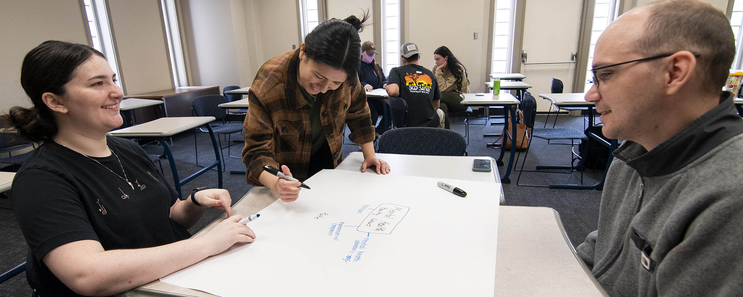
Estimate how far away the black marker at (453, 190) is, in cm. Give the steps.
Edges: (437, 183), (467, 195)
Real size across the view: about 10.7 cm
Size in the image = sqrt((467 - 437)^2 + (195 - 183)^2) = 32 px
Focal length: about 350 px
Distance = focal length * real size / size in the image = 350 * 10.7 / 32 = 117.0 cm
